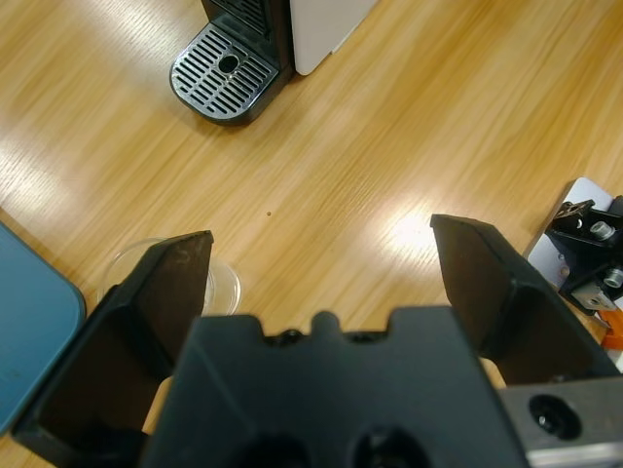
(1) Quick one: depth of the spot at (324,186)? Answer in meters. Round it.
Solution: It's roughly 0.28 meters from the lens.
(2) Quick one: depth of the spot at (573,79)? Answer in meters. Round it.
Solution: It's roughly 0.30 meters from the lens.
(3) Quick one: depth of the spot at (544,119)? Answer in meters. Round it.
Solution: It's roughly 0.29 meters from the lens.
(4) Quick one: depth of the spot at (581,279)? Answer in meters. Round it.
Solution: It's roughly 0.25 meters from the lens.
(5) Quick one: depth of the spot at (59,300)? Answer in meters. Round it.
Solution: It's roughly 0.26 meters from the lens.
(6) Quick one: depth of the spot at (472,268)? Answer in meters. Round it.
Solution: It's roughly 0.09 meters from the lens.
